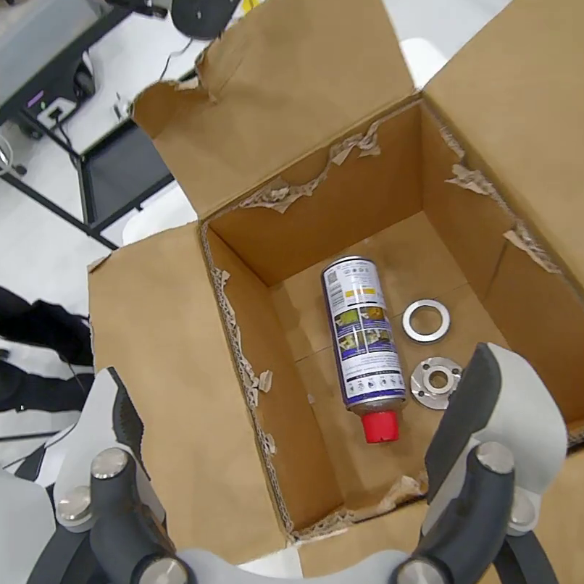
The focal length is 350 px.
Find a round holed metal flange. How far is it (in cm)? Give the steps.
Pixel: (423, 390)
Edges: (421, 405), (445, 358)
Size in the image = sqrt((445 - 421)^2 + (405 - 358)^2) = 53 px
Physical size: about 5.6 cm
Depth = focal length * physical size / size in the image = 350 * 5.6 / 53 = 37.0 cm
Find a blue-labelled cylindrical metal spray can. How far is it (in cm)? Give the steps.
Pixel: (366, 340)
Edges: (345, 257), (384, 441)
Size in the image = sqrt((384 - 345)^2 + (441 - 257)^2) = 188 px
Physical size: about 19.7 cm
Depth = focal length * physical size / size in the image = 350 * 19.7 / 188 = 36.7 cm
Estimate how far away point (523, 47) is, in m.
0.251
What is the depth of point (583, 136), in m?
0.220
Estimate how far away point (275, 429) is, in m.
0.298
